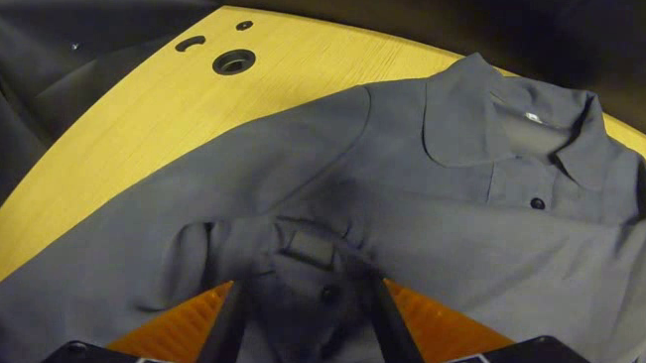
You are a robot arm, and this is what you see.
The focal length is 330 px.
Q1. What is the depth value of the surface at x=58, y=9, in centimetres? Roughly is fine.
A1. 32 centimetres.

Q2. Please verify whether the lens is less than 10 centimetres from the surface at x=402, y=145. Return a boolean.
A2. False

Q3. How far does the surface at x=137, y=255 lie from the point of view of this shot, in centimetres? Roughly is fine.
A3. 20 centimetres.

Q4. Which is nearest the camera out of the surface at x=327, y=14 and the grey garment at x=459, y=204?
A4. The grey garment at x=459, y=204.

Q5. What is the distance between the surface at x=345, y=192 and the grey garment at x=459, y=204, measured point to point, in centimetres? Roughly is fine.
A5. 8 centimetres.

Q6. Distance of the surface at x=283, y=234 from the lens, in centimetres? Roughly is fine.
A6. 21 centimetres.

